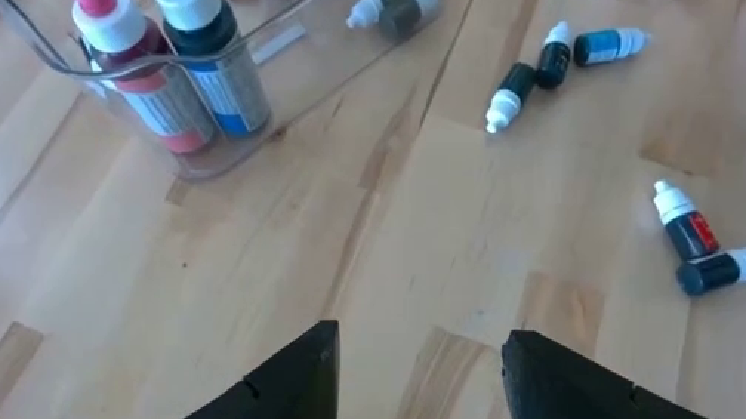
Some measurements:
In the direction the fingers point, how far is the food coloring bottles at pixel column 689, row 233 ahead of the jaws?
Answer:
15.0cm
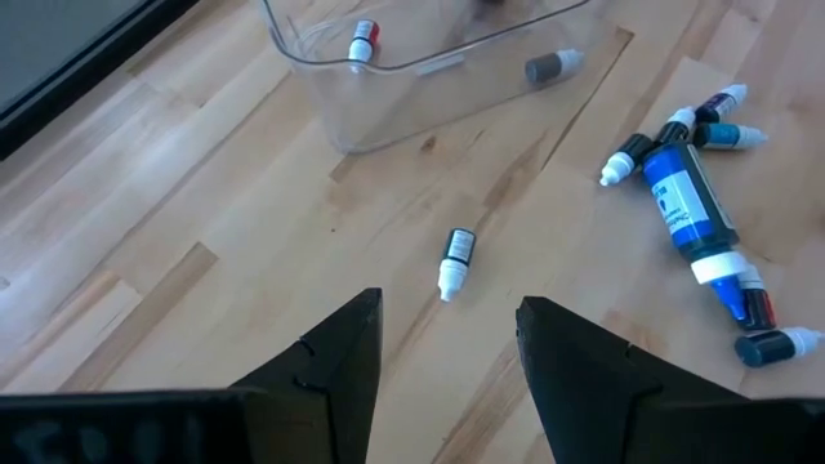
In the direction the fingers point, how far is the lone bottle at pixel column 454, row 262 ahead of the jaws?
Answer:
15.5cm
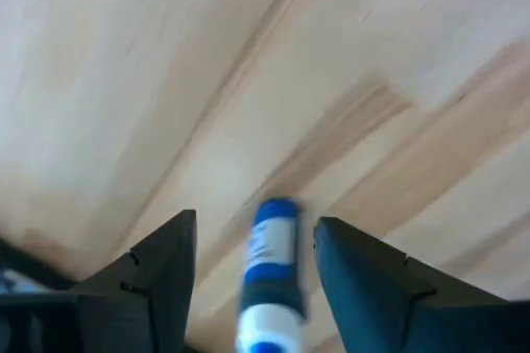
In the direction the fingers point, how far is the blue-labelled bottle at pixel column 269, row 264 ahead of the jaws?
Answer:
5.2cm
